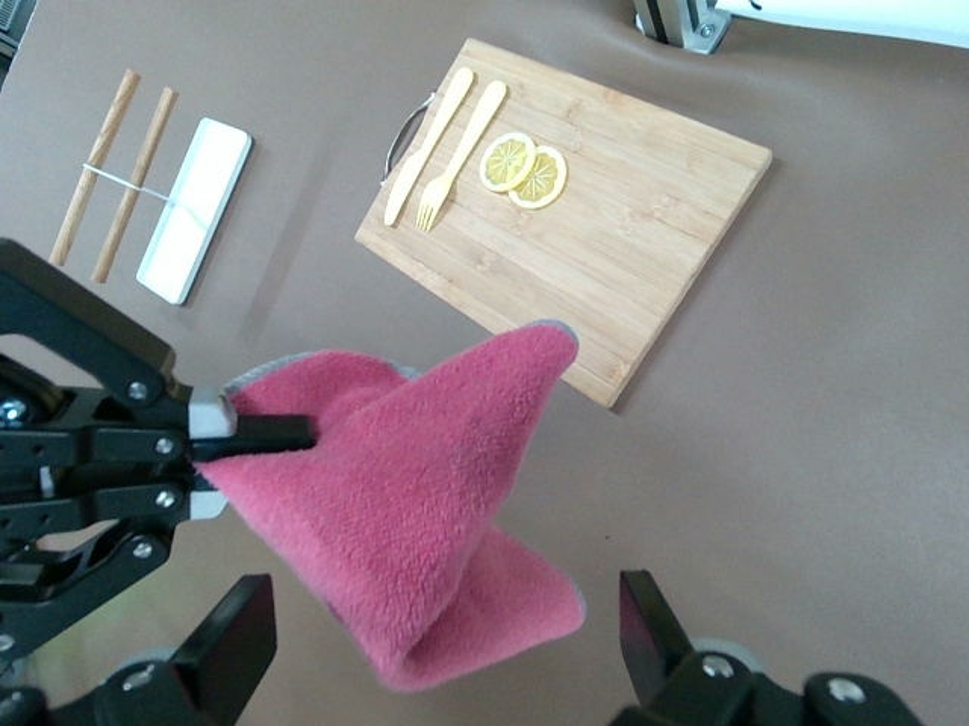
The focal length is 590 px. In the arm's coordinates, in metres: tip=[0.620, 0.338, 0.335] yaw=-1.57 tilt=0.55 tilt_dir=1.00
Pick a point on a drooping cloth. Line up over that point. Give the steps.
Drooping cloth: at (411, 515)
Going straight down, the gripper lands at: (536, 549)
Offset right in the image ≈ -0.021 m
Offset up in the image ≈ 0.017 m
Image right, in the arm's axes = (cos(yaw), sin(yaw)) = (cos(-1.57), sin(-1.57)) = (0.001, -1.000)
Image up, in the arm's axes = (-sin(yaw), cos(yaw)) = (1.000, 0.001)
Move = offset right × image right + offset up × image up = -0.021 × (0.001, -1.000) + 0.017 × (1.000, 0.001) = (0.017, 0.021) m
Goal = tip + move = (0.620, 0.338) + (0.017, 0.021) = (0.637, 0.359) m
Length of the move = √(0.017² + 0.021²) = 0.027 m
Lined up to begin with (within 0.02 m)? 0.027 ≥ 0.02, so no
